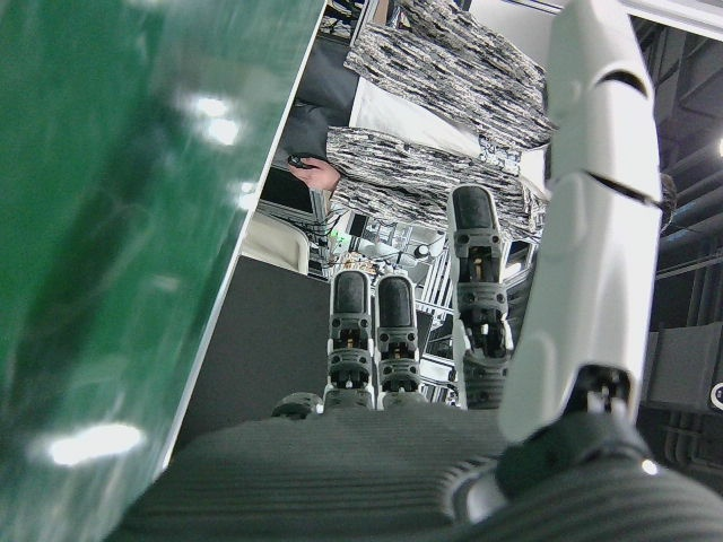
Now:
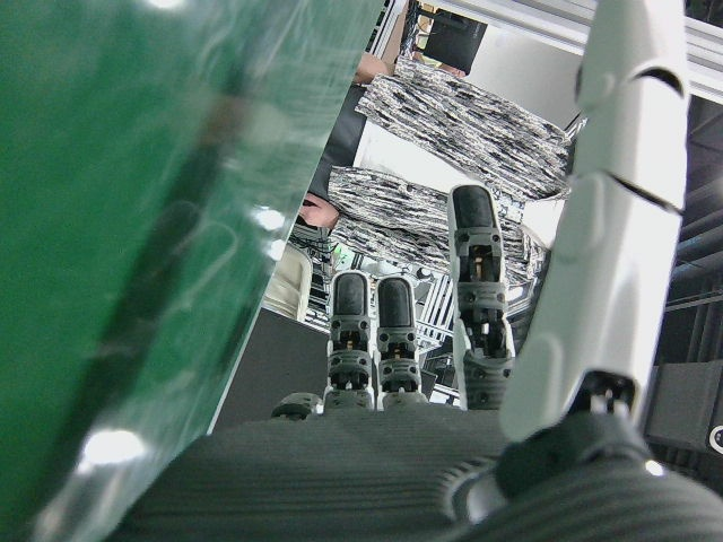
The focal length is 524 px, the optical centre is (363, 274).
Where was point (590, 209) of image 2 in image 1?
moved
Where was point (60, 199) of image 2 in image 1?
out of view
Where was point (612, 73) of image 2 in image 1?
moved
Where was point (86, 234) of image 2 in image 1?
out of view
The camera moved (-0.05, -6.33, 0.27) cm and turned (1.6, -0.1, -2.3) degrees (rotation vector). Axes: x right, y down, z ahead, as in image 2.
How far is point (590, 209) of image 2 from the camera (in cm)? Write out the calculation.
In image 1: it moved, so can't triangulate
Depth ≈ 7.9 cm
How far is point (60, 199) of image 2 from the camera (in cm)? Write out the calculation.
In image 1: out of view, so can't triangulate
Depth ≈ 6.5 cm
